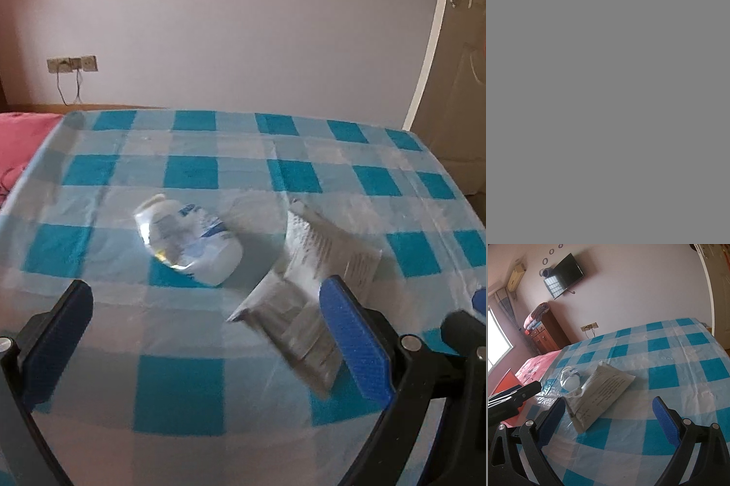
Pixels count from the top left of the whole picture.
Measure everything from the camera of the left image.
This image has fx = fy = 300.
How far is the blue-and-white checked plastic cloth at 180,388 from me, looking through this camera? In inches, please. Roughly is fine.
About 6 inches
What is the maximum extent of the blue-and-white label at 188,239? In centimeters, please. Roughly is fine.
About 10 centimeters
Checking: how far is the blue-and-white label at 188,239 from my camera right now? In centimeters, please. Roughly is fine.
About 23 centimeters
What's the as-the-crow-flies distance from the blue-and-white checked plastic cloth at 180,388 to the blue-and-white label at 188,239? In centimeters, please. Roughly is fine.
About 11 centimeters
